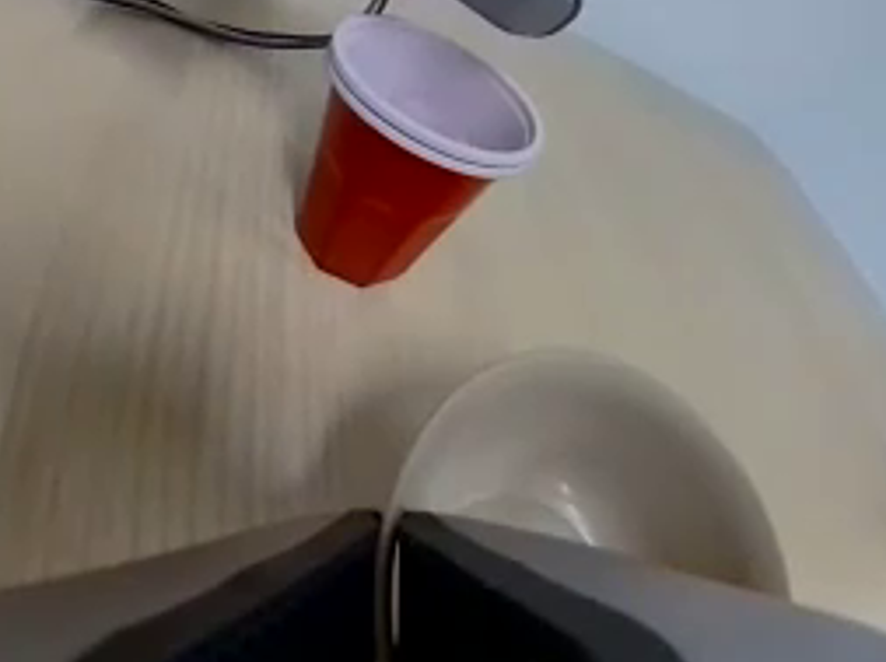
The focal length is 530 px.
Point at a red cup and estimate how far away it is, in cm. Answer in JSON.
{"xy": [418, 127], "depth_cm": 14.0}
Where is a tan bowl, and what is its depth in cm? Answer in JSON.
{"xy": [565, 446], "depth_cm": 14.2}
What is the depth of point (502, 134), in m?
0.18
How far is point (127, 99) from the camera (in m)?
0.22
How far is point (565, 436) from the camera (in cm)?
14.0
